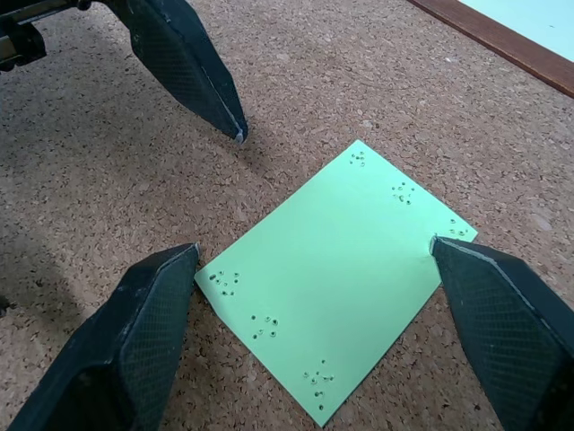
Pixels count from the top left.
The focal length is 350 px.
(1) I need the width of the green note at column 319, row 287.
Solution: 5.2 cm
